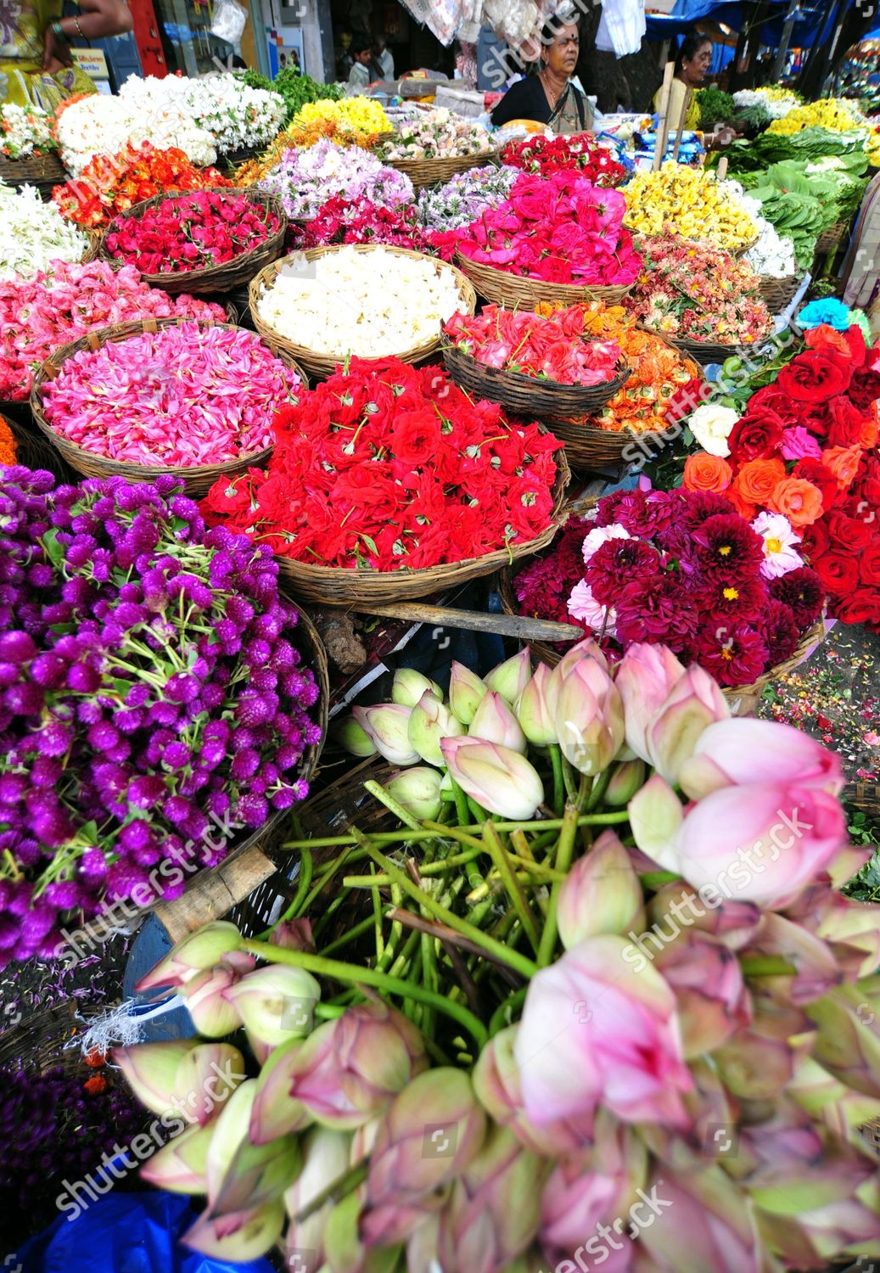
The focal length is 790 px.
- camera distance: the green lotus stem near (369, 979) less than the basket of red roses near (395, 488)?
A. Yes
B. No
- A
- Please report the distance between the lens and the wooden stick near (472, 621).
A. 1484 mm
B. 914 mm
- B
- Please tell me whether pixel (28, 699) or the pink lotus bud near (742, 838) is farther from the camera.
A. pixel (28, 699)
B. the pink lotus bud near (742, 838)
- A
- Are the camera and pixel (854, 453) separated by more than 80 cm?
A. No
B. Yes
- B
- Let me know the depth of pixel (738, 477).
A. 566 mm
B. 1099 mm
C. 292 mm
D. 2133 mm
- B
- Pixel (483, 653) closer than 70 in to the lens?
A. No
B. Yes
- B
